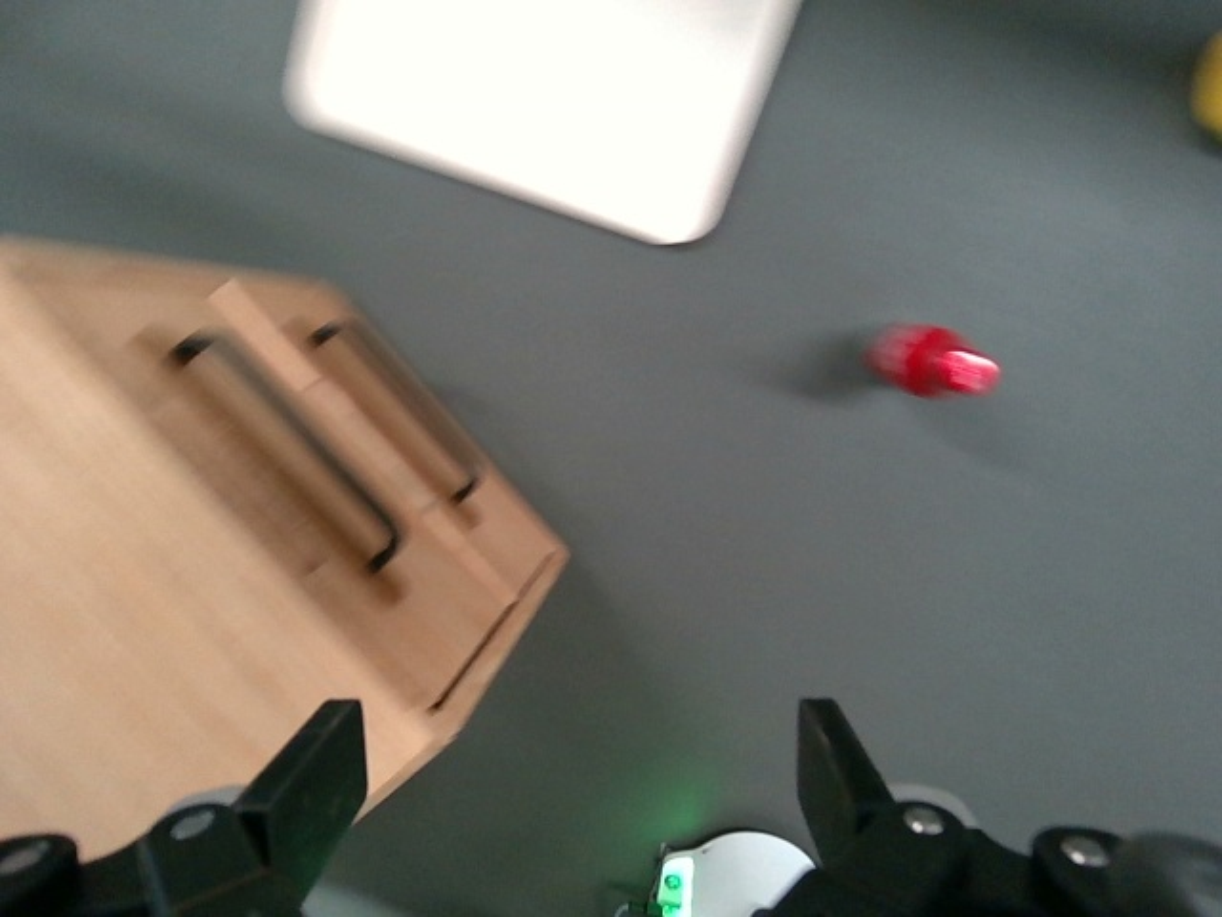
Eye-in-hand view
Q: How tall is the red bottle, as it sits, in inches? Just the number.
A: 6.2
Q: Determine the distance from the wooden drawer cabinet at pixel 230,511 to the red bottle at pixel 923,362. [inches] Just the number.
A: 17.7
